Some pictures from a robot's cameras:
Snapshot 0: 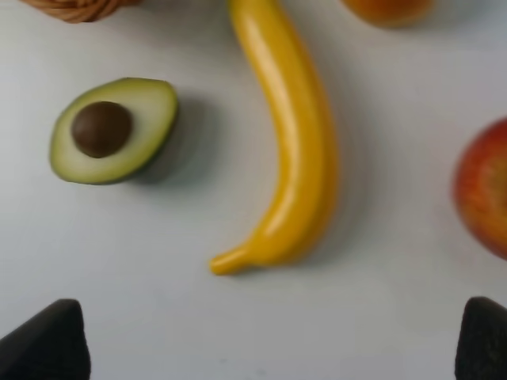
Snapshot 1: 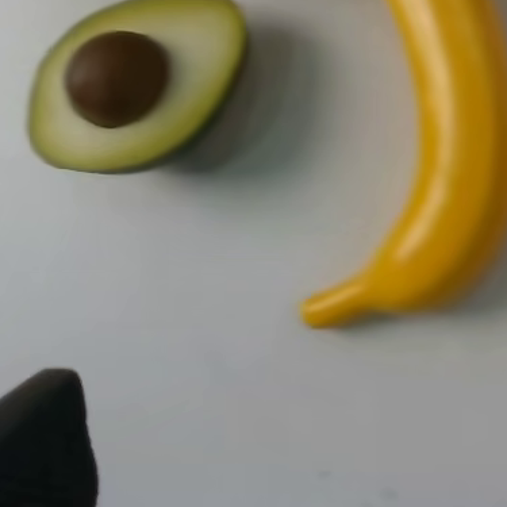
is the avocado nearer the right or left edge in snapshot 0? Left.
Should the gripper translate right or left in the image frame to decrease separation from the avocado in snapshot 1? Left.
